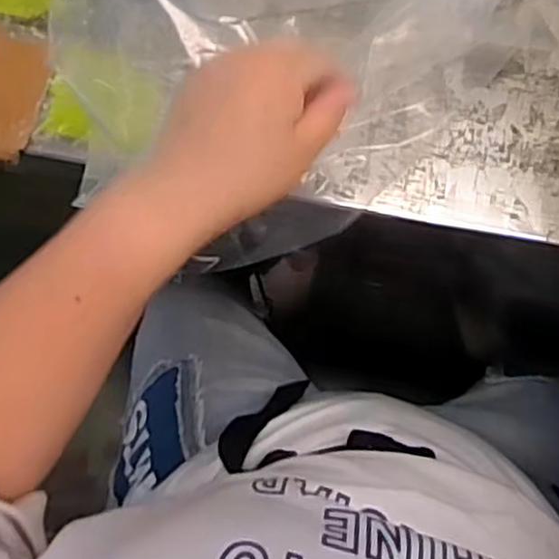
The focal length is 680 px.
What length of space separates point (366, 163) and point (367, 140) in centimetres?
1.8

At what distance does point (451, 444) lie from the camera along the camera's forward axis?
0.486 meters

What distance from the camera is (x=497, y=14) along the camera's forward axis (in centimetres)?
48.7

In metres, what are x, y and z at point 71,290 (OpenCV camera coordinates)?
(-0.095, 0.002, 0.325)

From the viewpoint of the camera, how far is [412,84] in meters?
0.484

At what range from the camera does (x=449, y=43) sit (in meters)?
0.488

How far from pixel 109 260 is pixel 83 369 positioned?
7.1cm

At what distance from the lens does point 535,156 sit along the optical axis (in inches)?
18.63

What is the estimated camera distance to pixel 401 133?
18.91 inches

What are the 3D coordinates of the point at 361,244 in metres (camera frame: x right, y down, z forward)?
(0.145, -0.067, 1.157)

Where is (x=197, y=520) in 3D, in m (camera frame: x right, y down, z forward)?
(-0.035, 0.104, 0.324)

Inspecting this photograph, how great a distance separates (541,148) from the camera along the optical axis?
47.4 cm

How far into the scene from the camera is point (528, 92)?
0.482 metres

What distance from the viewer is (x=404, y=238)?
114.7 centimetres

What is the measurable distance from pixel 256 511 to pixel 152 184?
16.0 centimetres

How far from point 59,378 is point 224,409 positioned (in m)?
0.281
